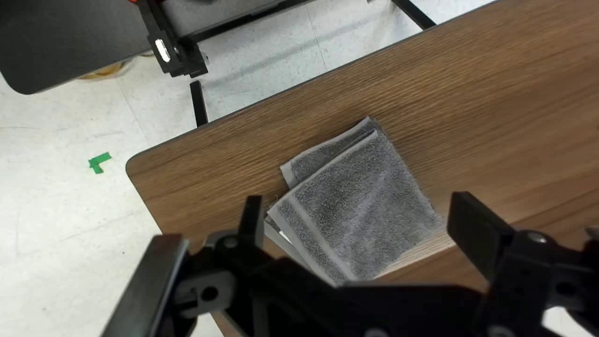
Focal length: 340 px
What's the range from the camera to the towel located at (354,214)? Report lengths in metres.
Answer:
0.439
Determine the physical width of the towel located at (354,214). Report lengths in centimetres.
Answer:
17.3
